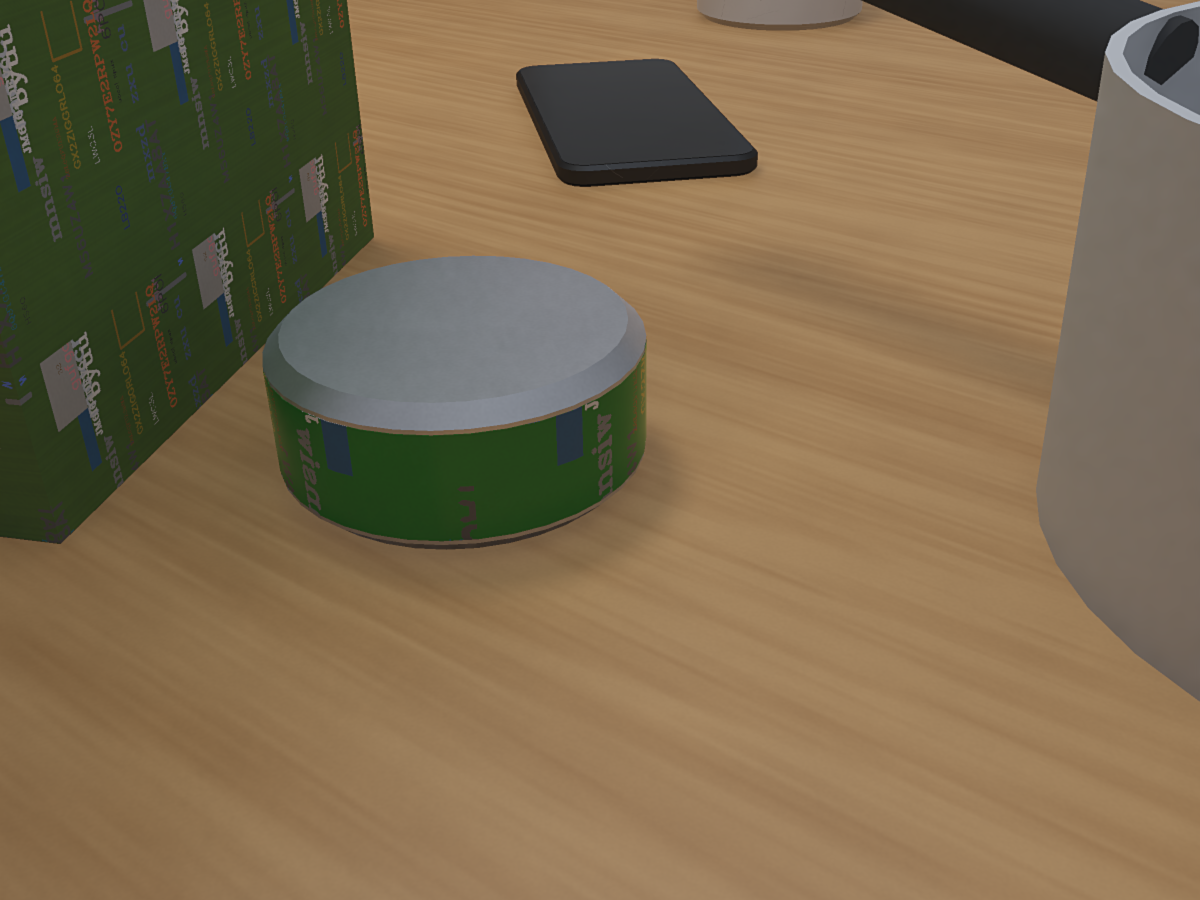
what is distance of the can at pixel x=458, y=400 to the camera
Answer in cm. Use a full sentence. Answer: The can at pixel x=458, y=400 sits 24.3 cm from the camera.
Where along the depth axis is the phone at pixel x=630, y=124, counting from the camera in cm? Use a full sentence. Answer: Along the camera's viewing axis, the phone at pixel x=630, y=124 is 50.0 cm out.
I want to know how far pixel x=856, y=623 is from the camera. Answer in cm. Use a full sentence. Answer: The camera sees pixel x=856, y=623 at a depth of 23.6 cm.
farther from camera: pixel x=1138, y=157 than pixel x=72, y=499? Answer: no
